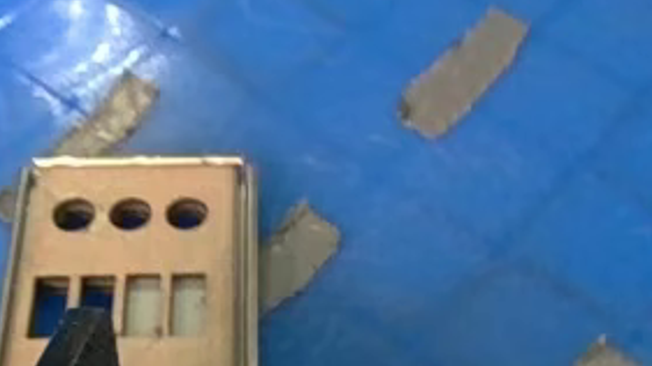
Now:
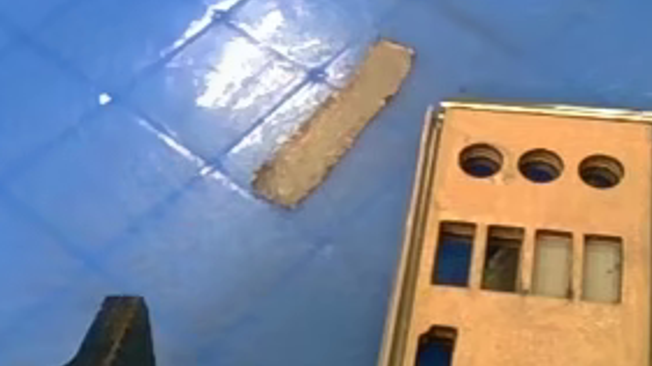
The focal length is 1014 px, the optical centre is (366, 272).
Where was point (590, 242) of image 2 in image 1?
moved
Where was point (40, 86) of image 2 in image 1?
out of view
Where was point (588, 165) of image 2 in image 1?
moved
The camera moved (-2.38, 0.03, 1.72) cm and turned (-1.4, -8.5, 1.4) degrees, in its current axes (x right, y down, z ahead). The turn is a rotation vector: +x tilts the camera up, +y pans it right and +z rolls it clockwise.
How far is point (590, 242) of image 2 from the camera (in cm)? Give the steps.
Same point in image 1: it moved, so can't triangulate
Estimated depth ≈ 18.0 cm
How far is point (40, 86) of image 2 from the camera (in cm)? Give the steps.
Same point in image 1: out of view, so can't triangulate
Estimated depth ≈ 22.0 cm
